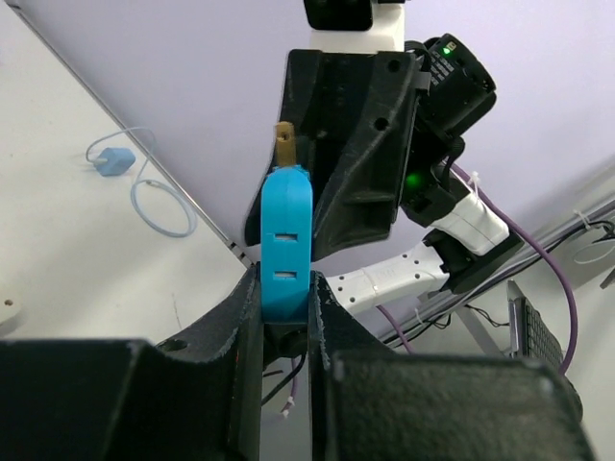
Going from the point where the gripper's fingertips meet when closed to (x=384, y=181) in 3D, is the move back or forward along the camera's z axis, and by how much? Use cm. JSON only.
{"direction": "forward", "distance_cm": 5.5}

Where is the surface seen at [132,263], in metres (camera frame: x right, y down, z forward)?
(-0.236, 0.042, 0.508)

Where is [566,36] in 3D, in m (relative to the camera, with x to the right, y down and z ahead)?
(0.442, -0.333, 0.632)

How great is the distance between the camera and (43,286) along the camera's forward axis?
0.387 meters

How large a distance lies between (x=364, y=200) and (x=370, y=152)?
0.084 ft

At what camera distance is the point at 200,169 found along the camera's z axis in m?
0.778

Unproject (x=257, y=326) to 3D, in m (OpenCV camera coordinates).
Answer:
(-0.012, 0.022, 0.089)

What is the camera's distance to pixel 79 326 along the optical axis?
39.1 centimetres

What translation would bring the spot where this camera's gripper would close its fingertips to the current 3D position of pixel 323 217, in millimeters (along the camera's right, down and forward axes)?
(13, -24, 12)

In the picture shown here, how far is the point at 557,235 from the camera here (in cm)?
69.6

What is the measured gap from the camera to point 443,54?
0.260 metres

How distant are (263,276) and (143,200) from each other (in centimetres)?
56.0

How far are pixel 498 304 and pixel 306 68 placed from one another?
2.369 feet

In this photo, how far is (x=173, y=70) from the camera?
72.2 centimetres

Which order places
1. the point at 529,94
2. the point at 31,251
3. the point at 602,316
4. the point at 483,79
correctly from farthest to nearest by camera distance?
the point at 602,316 > the point at 529,94 > the point at 31,251 > the point at 483,79

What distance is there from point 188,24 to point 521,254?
0.761 meters

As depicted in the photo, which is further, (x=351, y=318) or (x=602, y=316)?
(x=602, y=316)

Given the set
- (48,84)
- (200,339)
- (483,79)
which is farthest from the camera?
(48,84)

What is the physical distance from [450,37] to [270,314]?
0.828 ft

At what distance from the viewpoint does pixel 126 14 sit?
0.701 metres

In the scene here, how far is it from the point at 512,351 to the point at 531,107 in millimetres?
432

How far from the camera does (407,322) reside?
0.798 meters

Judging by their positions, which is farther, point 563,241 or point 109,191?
point 563,241

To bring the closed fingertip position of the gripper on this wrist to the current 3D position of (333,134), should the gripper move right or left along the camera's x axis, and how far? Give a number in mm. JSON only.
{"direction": "right", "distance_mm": 22}

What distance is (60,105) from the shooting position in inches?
23.41

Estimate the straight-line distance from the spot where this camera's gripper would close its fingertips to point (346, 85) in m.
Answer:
0.124

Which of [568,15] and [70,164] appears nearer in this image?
[70,164]
